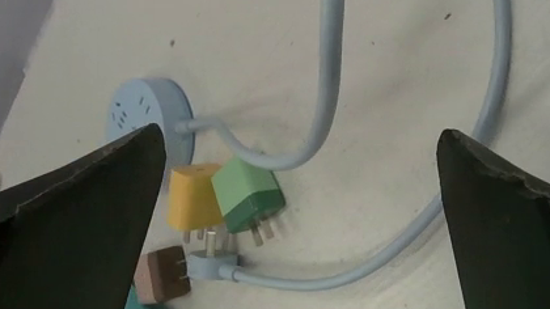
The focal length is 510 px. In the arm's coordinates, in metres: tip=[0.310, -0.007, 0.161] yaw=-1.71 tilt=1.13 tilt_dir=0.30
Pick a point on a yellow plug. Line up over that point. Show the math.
Yellow plug: pixel (194, 207)
Spot straight below the gripper: (505, 134)
Gap right in the image ≈ -0.217 m
Gap up in the image ≈ -0.058 m
Image right, in the arm's axes = (cos(yaw), sin(yaw)) = (cos(-1.71), sin(-1.71)) = (-0.139, -0.990)
Image up, in the arm's axes = (-sin(yaw), cos(yaw)) = (0.990, -0.139)
Move = gap right × image right + gap up × image up = -0.217 × (-0.139, -0.990) + (-0.058) × (0.990, -0.139) = (-0.027, 0.223) m
Target = tip + move = (0.310, -0.007) + (-0.027, 0.223) = (0.283, 0.216) m
Length of the move = √((-0.027)² + 0.223²) = 0.225 m
Lined up to begin with (within 0.02 m)? 0.225 ≥ 0.02, so no
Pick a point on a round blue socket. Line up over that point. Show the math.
Round blue socket: pixel (153, 100)
Spot straight below the gripper: (505, 134)
Gap right in the image ≈ -0.278 m
Gap up in the image ≈ 0.022 m
Image right, in the arm's axes = (cos(yaw), sin(yaw)) = (cos(-1.71), sin(-1.71)) = (-0.139, -0.990)
Image up, in the arm's axes = (-sin(yaw), cos(yaw)) = (0.990, -0.139)
Move = gap right × image right + gap up × image up = -0.278 × (-0.139, -0.990) + 0.022 × (0.990, -0.139) = (0.060, 0.272) m
Target = tip + move = (0.310, -0.007) + (0.060, 0.272) = (0.370, 0.265) m
Length of the move = √(0.060² + 0.272²) = 0.279 m
Lined up to begin with (within 0.02 m)? 0.279 ≥ 0.02, so no
